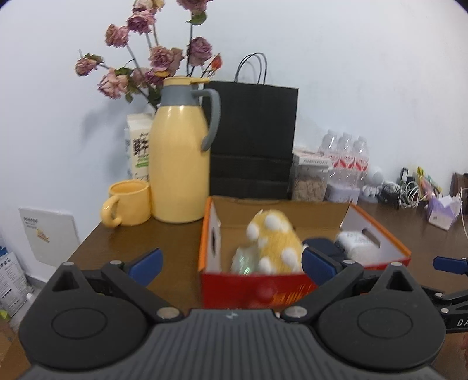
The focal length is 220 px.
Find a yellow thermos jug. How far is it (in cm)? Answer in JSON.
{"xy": [181, 137], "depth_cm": 41.4}
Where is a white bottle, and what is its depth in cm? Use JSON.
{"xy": [361, 150], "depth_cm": 65.9}
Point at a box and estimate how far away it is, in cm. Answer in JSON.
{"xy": [228, 217], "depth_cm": 45.8}
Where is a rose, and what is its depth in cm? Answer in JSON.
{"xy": [199, 50], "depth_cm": 40.6}
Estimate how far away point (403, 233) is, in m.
0.471
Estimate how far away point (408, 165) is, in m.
0.712
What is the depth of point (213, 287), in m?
0.237
